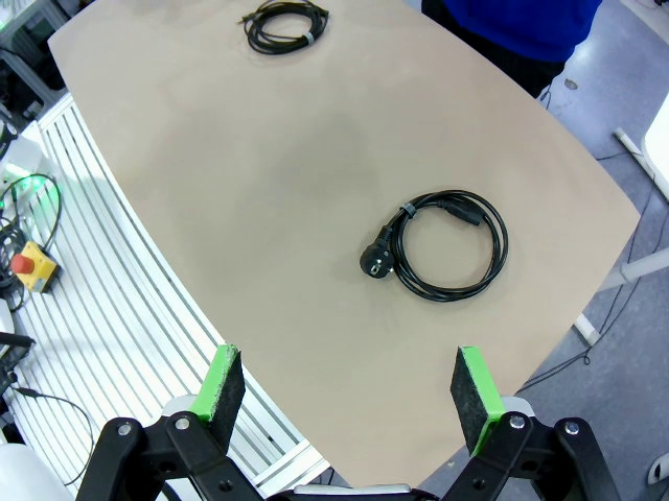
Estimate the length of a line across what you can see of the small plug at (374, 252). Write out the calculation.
Physical size: about 3.3 cm
Edges: (363, 252), (391, 252)
Size in pixels = 391 - 363 = 28 px
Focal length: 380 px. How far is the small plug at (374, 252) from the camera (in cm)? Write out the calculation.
Distance from the camera = focal length * physical size / size in pixels = 380 * 3.3 / 28 = 44.8 cm
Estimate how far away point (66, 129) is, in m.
0.729
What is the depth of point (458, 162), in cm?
50.2
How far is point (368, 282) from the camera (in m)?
0.464
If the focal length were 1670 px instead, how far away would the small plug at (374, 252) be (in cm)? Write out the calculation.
Distance from the camera = focal length * physical size / size in pixels = 1670 * 3.3 / 28 = 196.8 cm
